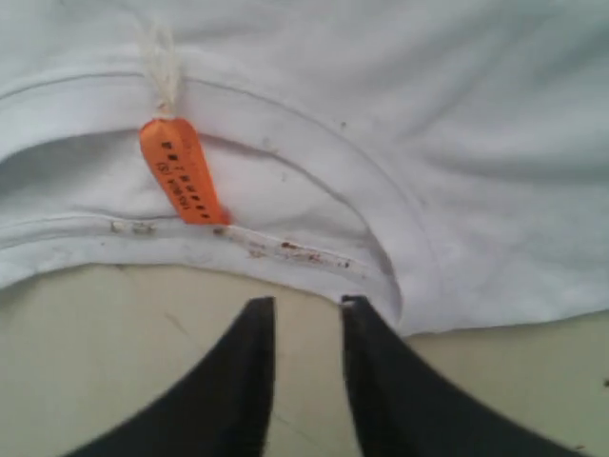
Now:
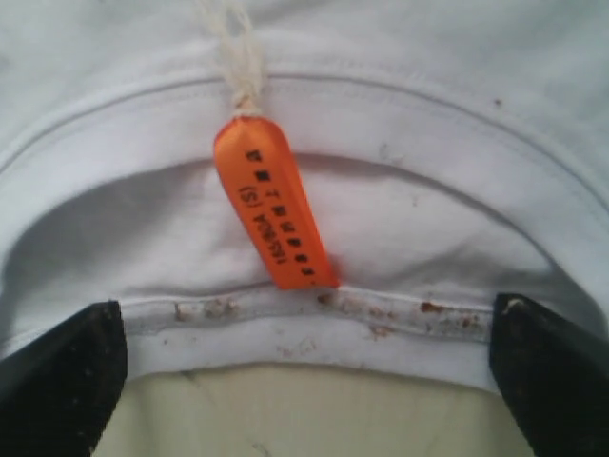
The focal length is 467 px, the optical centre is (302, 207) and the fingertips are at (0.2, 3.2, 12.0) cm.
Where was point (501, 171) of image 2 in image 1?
[341, 168]
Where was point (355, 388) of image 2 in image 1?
[240, 286]
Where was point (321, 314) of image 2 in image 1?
[217, 240]
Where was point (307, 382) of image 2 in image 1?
[206, 280]
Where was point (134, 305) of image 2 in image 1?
[80, 217]
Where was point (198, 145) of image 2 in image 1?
[131, 119]
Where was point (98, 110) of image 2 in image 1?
[55, 83]
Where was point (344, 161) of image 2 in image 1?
[238, 144]
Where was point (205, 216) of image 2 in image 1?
[135, 166]
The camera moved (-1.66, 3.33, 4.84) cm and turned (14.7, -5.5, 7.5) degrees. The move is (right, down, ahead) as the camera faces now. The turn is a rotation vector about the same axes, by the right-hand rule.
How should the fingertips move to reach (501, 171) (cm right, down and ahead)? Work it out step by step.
In image 1: (341, 168)
Lens distortion: small
With the camera's turn undone = (341, 168) rotated by (-14.7, 5.5, -7.5) degrees = (390, 281)
Disparity in x = 390 − 501 = -111 px
Pixels from centre = 390 − 302 = 88 px
Depth = (focal length × move right − pixels from centre × move ahead) / disparity = (467 × (-1.66) − 88 × 4.84) / (-111) = (-775.22 − 425.92) / (-111) = -1201.14 / (-111) = 10.8 cm
Right of the camera = (x − centre x) × depth / focal length = (501 − 302) × 10.8 / 467 = 4.6 cm
Down from the camera = (y − centre y) × depth / focal length = (171 − 207) × 10.8 / 467 = -0.8 cm
Offset = (right, down, depth) − fingertips = (4.6, -0.8, 10.8) − (0.2, 3.2, 12.0) = (4.4, -4.0, -1.2) cm
Between the fingers? no
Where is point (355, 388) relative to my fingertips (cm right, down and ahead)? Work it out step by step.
In image 1: (240, 286)
Lens distortion: small
With the camera's turn undone = (240, 286) rotated by (-14.7, 5.5, -7.5) degrees = (302, 422)
Disparity in x = 302 − 355 = -53 px
Pixels from centre = 302 − 302 = 0 px
Depth = (focal length × move right − pixels from centre × move ahead) / disparity = (467 × (-1.66) − 0 × 4.84) / (-53) = (-775.22 − 0) / (-53) = -775.22 / (-53) = 14.6 cm
Right of the camera = (x − centre x) × depth / focal length = (355 − 302) × 14.6 / 467 = 1.7 cm
Down from the camera = (y − centre y) × depth / focal length = (388 − 207) × 14.6 / 467 = 5.7 cm
Offset = (right, down, depth) − fingertips = (1.7, 5.7, 14.6) − (0.2, 3.2, 12.0) = (1.5, 2.5, 2.6) cm
Between the fingers? no
